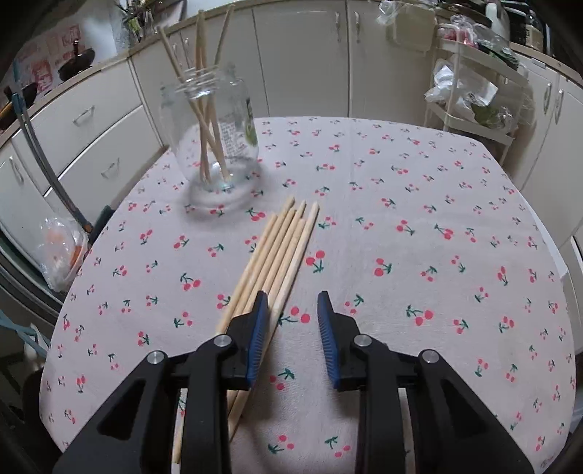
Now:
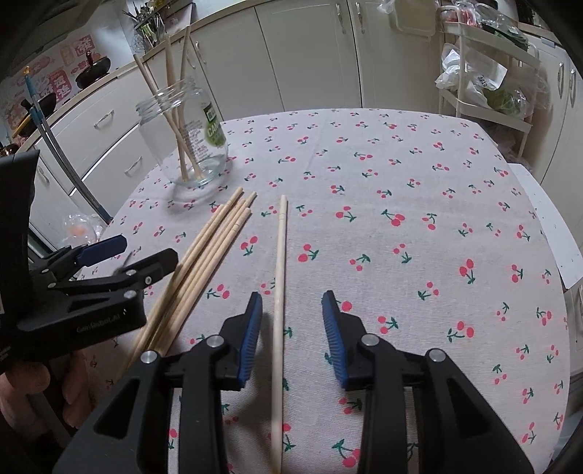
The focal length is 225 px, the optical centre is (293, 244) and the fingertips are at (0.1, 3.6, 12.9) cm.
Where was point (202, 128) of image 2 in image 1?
[243, 122]
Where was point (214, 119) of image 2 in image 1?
[252, 114]
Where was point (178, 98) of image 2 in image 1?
[210, 86]
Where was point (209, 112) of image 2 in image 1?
[249, 105]
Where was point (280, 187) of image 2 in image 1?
[328, 197]
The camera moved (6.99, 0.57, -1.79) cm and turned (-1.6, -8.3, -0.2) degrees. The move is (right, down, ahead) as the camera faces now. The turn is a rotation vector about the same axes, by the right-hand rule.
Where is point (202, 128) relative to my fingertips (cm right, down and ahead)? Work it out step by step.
In image 1: (243, 122)
Lens distortion: too large to triangulate
Depth ≈ 18.6 cm
Right of the camera ≈ -8.9 cm
Down from the camera ≈ -11.3 cm
Offset = (right, down, depth) - fingertips = (-8.9, -11.3, 18.6) - (0.1, 3.6, 12.9) = (-9.0, -14.9, 5.7) cm
Between the fingers? no
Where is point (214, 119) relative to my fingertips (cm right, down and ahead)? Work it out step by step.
In image 1: (252, 114)
Lens distortion: too large to triangulate
Depth ≈ 19.6 cm
Right of the camera ≈ -8.2 cm
Down from the camera ≈ -12.9 cm
Offset = (right, down, depth) - fingertips = (-8.2, -12.9, 19.6) - (0.1, 3.6, 12.9) = (-8.3, -16.5, 6.7) cm
Between the fingers? no
